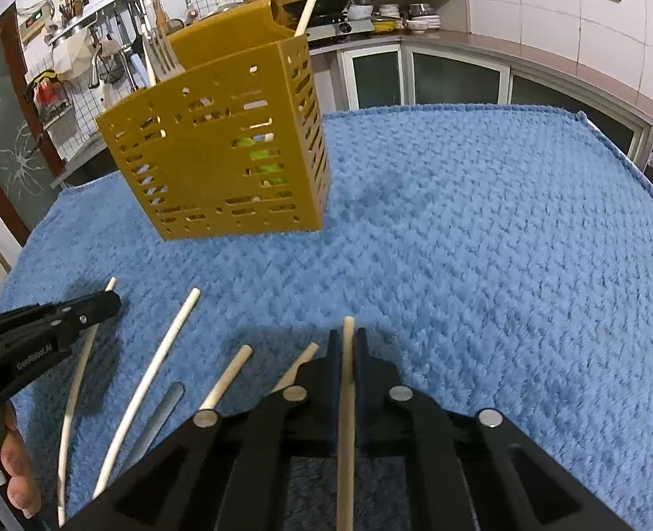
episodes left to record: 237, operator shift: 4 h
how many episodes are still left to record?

237 episodes

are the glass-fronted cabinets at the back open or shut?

The cabinet doors are shut.

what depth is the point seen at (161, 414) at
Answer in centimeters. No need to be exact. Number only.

13

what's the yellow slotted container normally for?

holding utensils or small items

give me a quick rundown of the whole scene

A gripper is over a surface covered with a textured blue cloth, with several pale sticks and a grey metal utensil lying on it. A yellow slotted basket holding utensils sits further back. Behind it is a kitchen with a tiled wall, a curved counter, cabinets and hanging tools.

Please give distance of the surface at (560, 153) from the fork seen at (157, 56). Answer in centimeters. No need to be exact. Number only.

41

